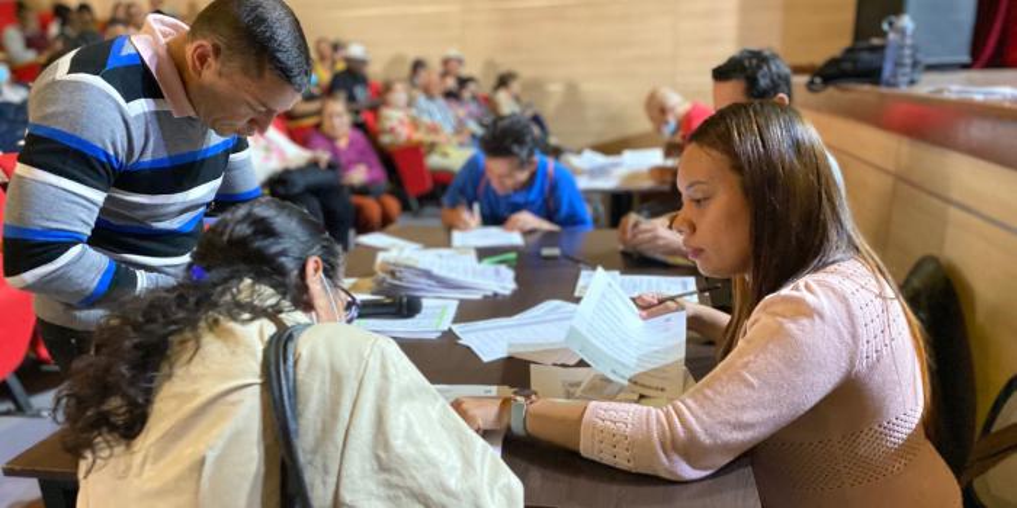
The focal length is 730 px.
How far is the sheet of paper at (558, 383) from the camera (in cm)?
125.6
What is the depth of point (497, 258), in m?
2.083
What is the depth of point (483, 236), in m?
2.354
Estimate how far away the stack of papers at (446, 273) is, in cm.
180.6
